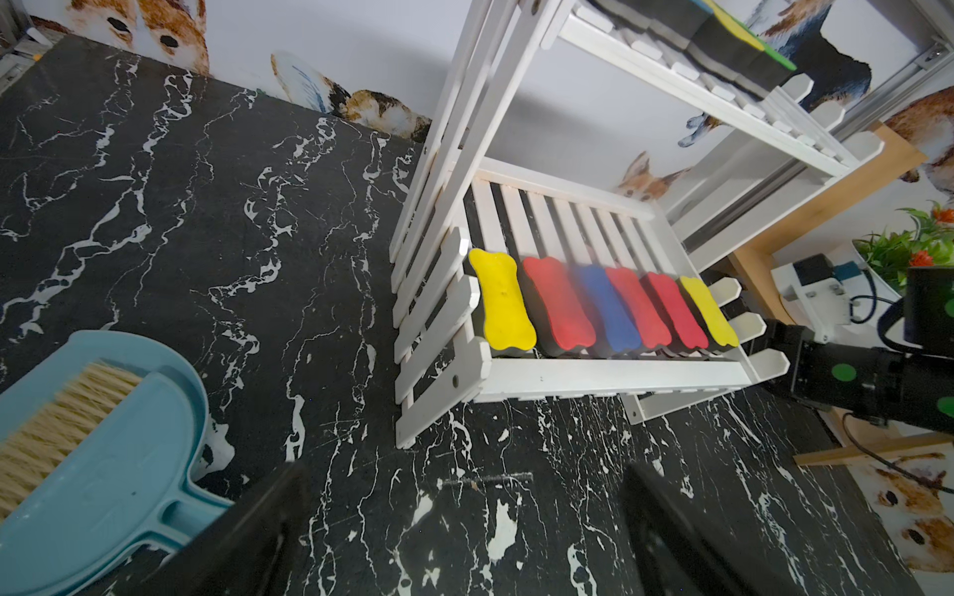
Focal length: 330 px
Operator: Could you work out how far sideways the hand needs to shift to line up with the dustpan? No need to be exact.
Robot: Left: 20 centimetres
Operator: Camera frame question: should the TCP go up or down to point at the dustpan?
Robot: Down
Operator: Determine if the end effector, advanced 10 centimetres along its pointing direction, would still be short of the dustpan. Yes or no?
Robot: No
